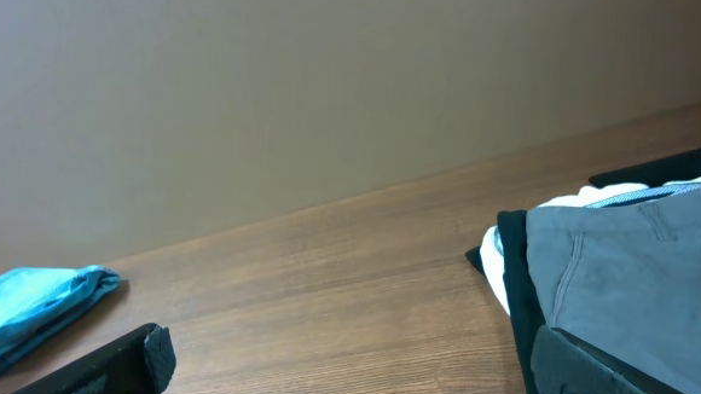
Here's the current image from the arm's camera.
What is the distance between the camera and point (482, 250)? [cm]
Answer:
About 38.2 cm
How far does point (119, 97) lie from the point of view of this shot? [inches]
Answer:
About 22.7 in
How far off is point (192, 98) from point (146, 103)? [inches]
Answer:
About 2.8 in
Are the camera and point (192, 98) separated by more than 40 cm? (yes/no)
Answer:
Yes
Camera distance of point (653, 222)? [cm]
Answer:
About 32.7 cm
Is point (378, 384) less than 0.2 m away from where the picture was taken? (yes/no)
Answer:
No
